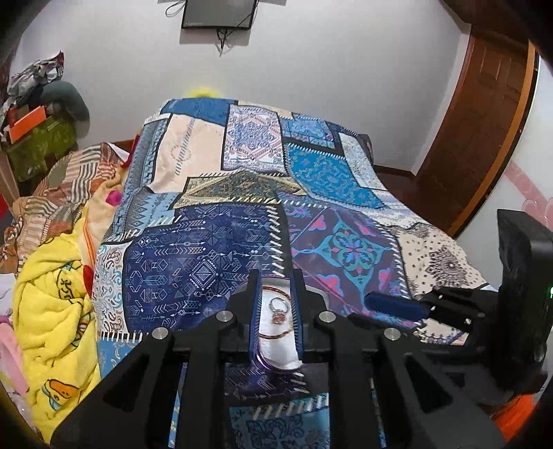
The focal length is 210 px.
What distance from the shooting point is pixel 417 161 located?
1858mm

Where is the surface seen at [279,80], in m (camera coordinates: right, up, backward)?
(0.012, 0.910, -1.146)

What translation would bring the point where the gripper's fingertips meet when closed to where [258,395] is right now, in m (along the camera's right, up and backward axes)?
(-0.017, -0.124, -0.015)

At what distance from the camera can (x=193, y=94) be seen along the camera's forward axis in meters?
1.081

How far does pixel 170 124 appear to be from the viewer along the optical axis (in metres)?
0.468

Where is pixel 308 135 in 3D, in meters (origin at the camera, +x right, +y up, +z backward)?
(0.105, 0.290, -0.659)

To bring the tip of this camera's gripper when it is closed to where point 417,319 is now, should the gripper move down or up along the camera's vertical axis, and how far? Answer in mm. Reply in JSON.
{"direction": "down", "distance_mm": 44}

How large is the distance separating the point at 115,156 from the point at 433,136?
2.489m

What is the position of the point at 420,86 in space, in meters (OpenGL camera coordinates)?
(1.254, 1.191, -1.240)

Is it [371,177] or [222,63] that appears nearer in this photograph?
[371,177]

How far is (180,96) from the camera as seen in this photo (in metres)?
1.067

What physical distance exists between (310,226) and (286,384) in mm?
205

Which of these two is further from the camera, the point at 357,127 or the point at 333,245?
the point at 357,127

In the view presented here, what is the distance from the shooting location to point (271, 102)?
1.253 m

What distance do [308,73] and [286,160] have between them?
1002 millimetres

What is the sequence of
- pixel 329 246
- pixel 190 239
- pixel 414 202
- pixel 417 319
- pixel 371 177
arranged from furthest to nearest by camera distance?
pixel 414 202
pixel 371 177
pixel 329 246
pixel 190 239
pixel 417 319

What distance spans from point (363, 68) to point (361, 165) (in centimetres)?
106.2

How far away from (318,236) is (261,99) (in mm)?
1258

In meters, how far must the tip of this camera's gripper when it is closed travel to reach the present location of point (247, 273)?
0.119

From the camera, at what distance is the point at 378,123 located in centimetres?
149.9

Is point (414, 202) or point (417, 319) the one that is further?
point (414, 202)

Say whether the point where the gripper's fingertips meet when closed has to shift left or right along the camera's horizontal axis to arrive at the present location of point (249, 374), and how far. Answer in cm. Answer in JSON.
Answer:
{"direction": "left", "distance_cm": 2.6}

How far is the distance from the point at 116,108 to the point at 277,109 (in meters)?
1.140

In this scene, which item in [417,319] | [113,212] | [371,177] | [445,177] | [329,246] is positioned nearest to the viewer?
[417,319]

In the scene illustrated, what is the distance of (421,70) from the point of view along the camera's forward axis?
1.125 metres

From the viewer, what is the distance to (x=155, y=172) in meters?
0.393

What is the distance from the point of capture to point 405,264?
0.998 ft
